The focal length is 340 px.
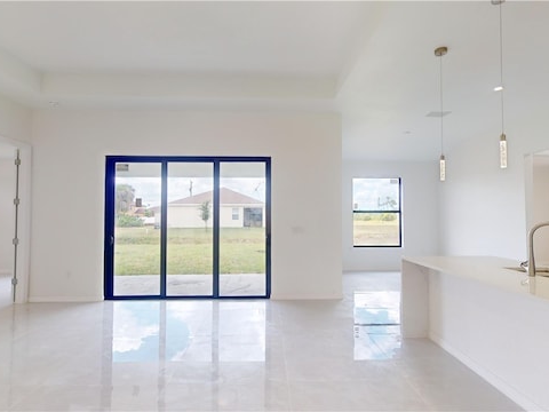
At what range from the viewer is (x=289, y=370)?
2825 millimetres

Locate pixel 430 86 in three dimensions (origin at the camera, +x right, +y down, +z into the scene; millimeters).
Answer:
(1892, -1449, 4149)

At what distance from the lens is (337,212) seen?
17.2ft

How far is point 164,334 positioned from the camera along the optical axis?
12.1 ft

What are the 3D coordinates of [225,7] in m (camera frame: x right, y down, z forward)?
(-0.44, -1.79, 3.11)

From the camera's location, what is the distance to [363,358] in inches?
119

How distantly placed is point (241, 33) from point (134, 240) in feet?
11.2

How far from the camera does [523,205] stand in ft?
18.3

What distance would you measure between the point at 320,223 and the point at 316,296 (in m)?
1.11

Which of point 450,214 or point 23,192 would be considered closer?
point 23,192

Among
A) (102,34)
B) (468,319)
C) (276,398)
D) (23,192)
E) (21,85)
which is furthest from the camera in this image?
(23,192)

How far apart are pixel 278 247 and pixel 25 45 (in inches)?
156

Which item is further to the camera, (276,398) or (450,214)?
(450,214)

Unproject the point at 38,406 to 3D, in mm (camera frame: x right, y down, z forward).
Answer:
(-1572, 1336, 2305)

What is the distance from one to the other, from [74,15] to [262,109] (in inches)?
99.6

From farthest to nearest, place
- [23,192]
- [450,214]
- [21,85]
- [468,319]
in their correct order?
[450,214]
[23,192]
[21,85]
[468,319]

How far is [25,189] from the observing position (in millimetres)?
5044

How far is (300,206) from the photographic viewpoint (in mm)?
5242

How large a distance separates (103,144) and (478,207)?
693cm

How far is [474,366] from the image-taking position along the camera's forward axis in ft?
9.18

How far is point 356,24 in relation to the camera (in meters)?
3.33

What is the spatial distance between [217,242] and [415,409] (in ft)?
12.0

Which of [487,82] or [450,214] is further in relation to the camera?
[450,214]
